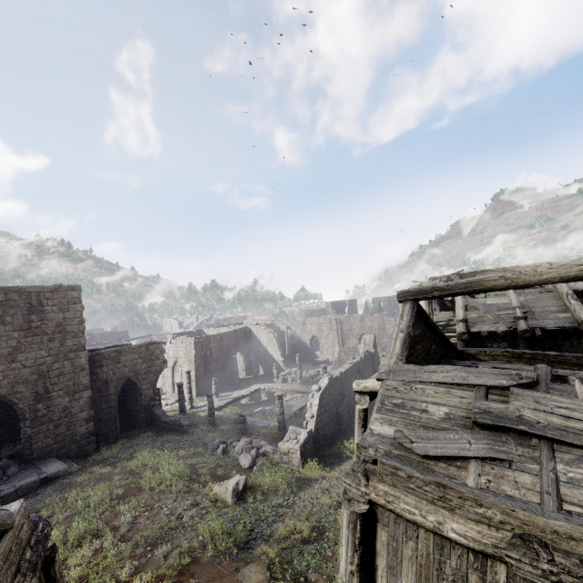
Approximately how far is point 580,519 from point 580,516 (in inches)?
2.1

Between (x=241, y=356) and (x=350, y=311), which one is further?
(x=350, y=311)

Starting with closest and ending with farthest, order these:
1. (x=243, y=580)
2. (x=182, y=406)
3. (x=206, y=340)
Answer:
(x=243, y=580) → (x=182, y=406) → (x=206, y=340)

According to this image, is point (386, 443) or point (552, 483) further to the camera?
point (386, 443)

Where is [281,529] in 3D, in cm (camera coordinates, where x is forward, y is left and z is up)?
(1012, 36, -827)

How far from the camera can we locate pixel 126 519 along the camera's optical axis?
10297 mm

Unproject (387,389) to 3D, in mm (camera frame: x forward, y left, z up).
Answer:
(6527, -2152, -2193)

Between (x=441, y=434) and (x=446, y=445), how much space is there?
0.65 feet

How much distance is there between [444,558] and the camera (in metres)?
4.53

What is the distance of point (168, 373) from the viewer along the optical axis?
36.7m

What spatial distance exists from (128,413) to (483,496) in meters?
26.5

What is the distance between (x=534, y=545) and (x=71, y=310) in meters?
22.1

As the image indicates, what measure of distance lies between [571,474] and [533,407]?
3.25 ft

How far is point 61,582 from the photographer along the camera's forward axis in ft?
13.4

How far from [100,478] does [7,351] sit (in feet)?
27.8

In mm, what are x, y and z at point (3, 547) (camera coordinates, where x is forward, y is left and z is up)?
(3020, 2987, -2656)

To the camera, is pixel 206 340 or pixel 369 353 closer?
pixel 369 353

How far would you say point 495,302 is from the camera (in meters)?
16.2

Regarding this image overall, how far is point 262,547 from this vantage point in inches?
352

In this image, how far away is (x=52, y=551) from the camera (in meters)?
4.01

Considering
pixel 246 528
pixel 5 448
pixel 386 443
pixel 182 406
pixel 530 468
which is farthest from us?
pixel 182 406

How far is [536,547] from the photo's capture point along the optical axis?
3.74 meters

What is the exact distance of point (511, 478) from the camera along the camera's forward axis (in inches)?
169
